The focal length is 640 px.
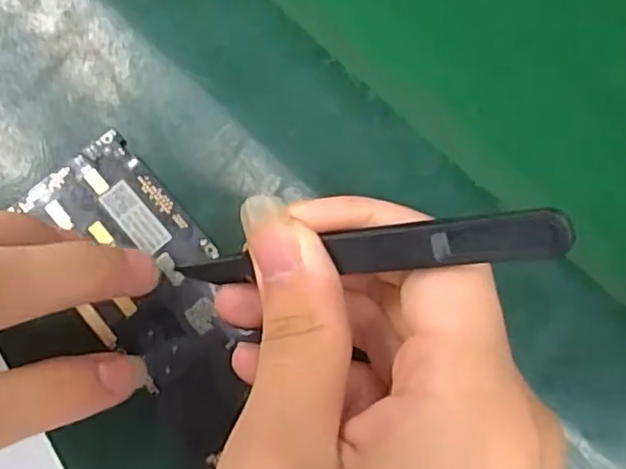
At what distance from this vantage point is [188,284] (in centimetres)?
19.7

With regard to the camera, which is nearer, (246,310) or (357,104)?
(246,310)

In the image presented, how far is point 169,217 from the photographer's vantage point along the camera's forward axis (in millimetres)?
202

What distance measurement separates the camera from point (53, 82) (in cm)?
27.4

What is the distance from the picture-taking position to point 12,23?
0.260 meters

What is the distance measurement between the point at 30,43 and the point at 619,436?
0.261 meters

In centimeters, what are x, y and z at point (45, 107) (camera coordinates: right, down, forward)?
(-12.0, -5.7, 27.8)

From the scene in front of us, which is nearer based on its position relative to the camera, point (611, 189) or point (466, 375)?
point (466, 375)

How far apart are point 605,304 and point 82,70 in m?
0.220

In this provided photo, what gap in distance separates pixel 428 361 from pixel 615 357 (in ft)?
0.320

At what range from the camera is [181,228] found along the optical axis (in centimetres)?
20.2

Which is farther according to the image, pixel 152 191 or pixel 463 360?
pixel 152 191

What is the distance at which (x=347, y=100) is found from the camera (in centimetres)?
21.1

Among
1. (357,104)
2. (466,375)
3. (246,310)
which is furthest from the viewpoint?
(357,104)

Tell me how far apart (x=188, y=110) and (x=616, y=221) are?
0.474 feet

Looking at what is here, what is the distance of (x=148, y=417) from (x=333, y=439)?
76 millimetres

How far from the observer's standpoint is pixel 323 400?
0.144 metres

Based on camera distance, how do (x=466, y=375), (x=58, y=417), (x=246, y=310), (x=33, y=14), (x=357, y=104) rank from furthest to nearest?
(x=33, y=14) → (x=357, y=104) → (x=246, y=310) → (x=58, y=417) → (x=466, y=375)

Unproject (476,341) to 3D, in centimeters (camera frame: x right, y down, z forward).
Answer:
(3.2, 2.1, 13.3)

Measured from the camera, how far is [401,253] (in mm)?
149

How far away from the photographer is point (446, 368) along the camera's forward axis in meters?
0.130

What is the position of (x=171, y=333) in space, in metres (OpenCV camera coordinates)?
(-0.044, 0.030, 0.195)

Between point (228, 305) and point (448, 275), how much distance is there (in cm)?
7.0
